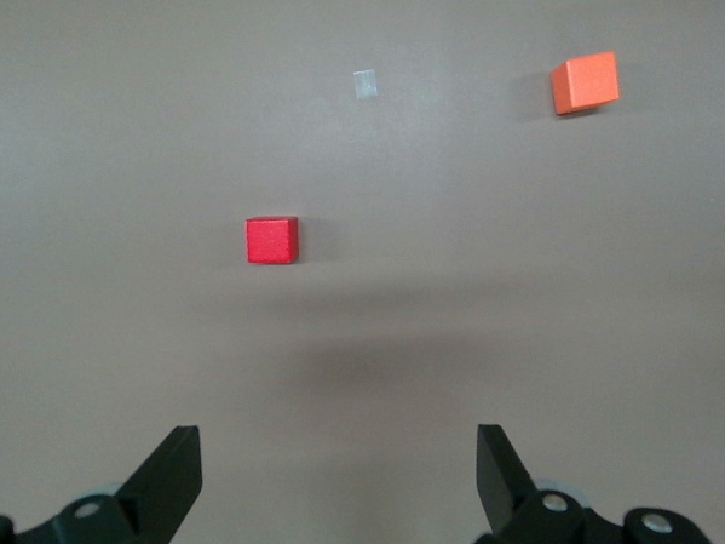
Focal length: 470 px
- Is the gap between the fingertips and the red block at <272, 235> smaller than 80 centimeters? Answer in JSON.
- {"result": true}
